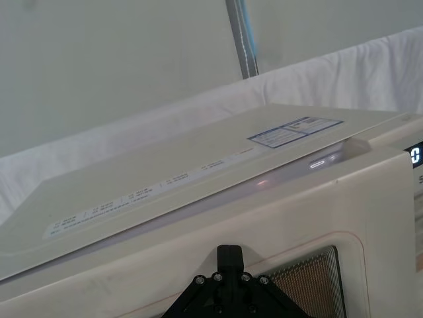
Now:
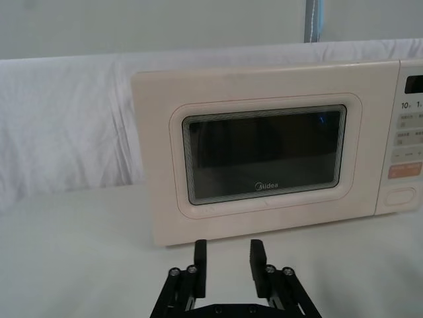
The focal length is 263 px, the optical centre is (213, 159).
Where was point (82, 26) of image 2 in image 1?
out of view
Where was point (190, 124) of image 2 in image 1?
out of view
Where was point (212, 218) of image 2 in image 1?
out of view
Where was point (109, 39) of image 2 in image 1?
[5, 122]
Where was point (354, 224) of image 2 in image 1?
out of view
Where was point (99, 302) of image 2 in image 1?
out of view
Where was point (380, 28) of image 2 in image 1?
[317, 35]
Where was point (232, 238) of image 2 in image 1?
out of view
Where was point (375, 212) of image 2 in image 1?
out of view
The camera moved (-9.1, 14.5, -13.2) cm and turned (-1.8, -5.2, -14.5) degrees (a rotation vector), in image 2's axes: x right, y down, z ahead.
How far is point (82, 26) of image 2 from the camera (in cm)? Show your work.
In image 1: out of view, so can't triangulate
Estimated depth ~ 80.8 cm
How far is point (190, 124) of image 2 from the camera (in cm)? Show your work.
In image 1: out of view, so can't triangulate
Estimated depth ~ 32.1 cm
